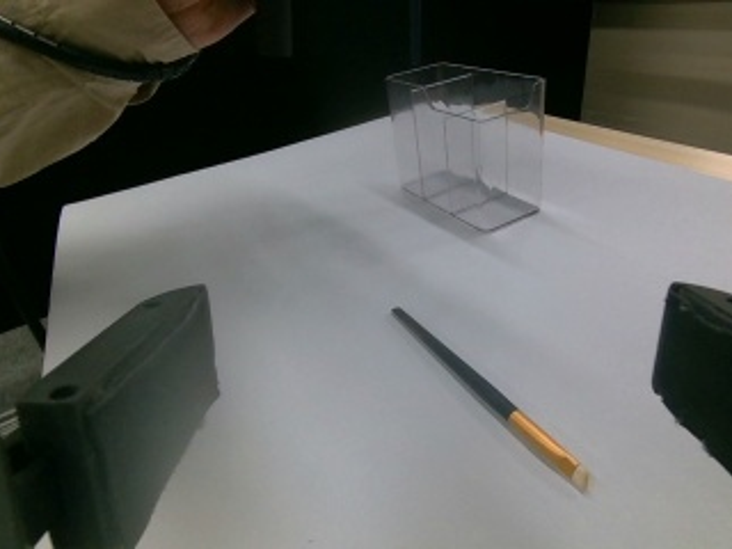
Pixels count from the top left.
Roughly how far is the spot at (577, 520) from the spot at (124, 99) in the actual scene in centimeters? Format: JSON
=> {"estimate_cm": 35.3}
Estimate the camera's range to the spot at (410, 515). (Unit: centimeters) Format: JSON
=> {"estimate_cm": 19.2}
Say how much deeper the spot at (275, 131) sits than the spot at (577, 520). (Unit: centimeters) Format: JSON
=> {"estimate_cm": 93.3}
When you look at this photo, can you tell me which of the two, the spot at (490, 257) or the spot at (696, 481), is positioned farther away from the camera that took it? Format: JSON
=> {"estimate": "spot at (490, 257)"}
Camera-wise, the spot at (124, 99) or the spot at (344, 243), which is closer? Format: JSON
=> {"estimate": "spot at (124, 99)"}
